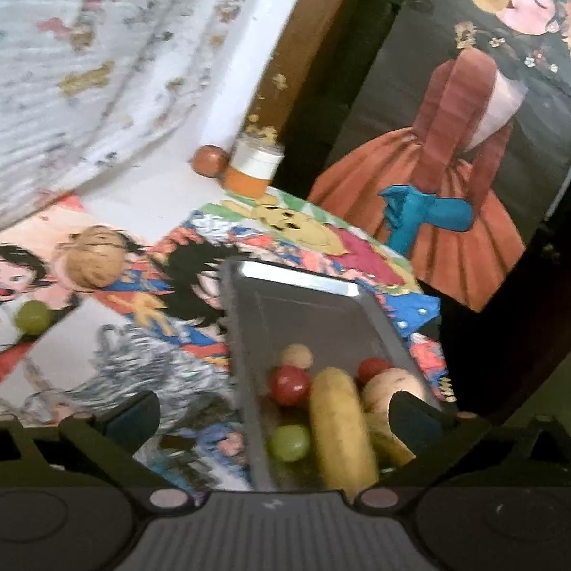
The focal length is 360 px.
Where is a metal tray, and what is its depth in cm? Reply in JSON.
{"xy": [277, 306], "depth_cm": 37.3}
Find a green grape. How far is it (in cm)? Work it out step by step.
Location: (290, 442)
Edges: (270, 443), (310, 443)
Span in the image = 310 - 270 = 40 px
True span ≈ 2.6 cm
Distance from the camera = focal length × true span / span in the image = 360 × 2.6 / 40 = 23.4 cm
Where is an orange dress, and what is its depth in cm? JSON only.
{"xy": [468, 265], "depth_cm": 87.0}
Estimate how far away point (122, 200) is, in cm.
43.1
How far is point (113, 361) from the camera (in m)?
0.230
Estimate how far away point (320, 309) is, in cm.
39.8
